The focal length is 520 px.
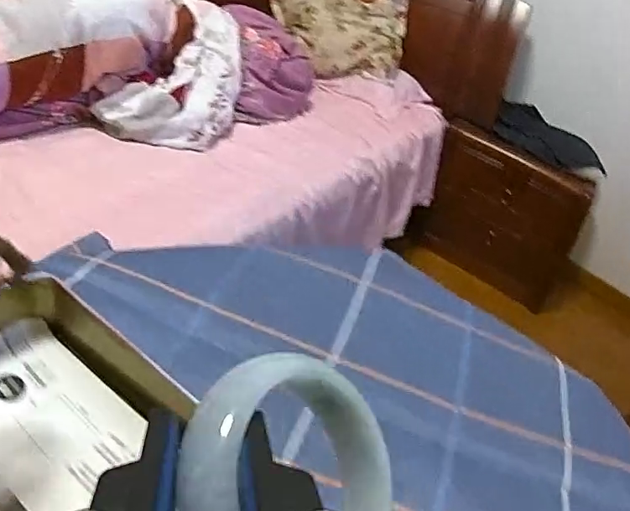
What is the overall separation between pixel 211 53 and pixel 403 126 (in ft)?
1.98

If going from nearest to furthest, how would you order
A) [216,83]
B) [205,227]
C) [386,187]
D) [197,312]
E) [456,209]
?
[197,312] < [205,227] < [216,83] < [386,187] < [456,209]

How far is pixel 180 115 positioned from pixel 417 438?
2.627 ft

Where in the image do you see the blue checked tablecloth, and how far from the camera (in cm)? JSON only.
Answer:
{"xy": [467, 394], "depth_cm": 33.7}

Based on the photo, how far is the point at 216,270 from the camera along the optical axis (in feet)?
1.22

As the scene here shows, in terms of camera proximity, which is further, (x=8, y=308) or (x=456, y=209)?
(x=456, y=209)

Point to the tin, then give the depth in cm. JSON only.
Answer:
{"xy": [97, 330], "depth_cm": 26.3}

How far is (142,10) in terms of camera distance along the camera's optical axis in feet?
2.99

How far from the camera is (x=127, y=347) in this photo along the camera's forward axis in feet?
0.81

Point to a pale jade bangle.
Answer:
(290, 394)

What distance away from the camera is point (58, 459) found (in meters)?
0.21

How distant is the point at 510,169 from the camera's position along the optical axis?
1.54m

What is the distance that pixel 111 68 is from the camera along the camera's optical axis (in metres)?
0.91

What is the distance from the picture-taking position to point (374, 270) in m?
0.42

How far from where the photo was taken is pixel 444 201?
1.68m

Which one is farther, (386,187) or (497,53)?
(497,53)

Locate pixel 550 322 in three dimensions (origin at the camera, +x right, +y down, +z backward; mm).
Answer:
(831, 209, -1650)

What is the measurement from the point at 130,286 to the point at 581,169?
63.87 inches

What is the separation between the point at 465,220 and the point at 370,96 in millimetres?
508

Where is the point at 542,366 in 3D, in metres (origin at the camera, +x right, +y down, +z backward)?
(0.186, 0.083, -0.379)
